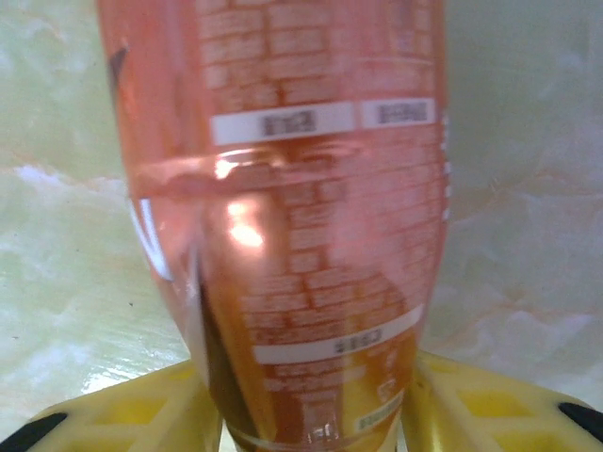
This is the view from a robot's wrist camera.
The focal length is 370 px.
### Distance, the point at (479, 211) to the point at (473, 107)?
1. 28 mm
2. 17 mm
1. 28 mm

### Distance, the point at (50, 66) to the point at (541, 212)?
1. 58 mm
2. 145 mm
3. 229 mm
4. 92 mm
2. 145 mm

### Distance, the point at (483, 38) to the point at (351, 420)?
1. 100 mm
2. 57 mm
1. 100 mm

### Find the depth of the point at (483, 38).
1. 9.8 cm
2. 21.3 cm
1. 9.8 cm

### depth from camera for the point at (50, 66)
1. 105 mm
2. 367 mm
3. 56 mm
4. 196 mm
1. 105 mm

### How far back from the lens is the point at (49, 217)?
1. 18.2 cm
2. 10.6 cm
2. 10.6 cm

